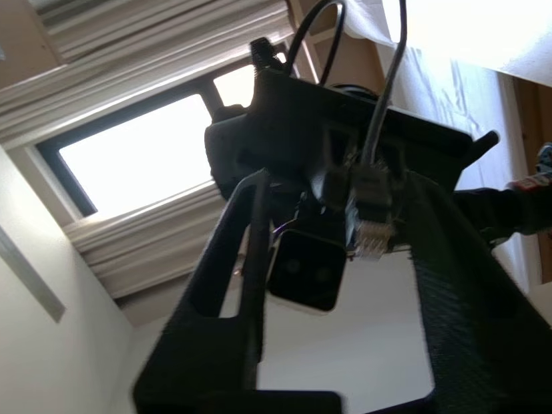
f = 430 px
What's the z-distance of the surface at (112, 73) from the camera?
2.65 m from the camera.
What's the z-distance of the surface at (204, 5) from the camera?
2.53 m from the camera.
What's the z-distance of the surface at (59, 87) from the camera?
2.63 m from the camera.
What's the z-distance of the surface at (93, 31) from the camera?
2.56 m from the camera.
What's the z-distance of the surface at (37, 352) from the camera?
2.31 m from the camera.
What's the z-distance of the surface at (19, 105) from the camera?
2.64 m from the camera.
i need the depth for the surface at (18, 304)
Roughly 2.27 m from the viewpoint.
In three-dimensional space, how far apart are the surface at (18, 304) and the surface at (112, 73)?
About 1.40 m apart.
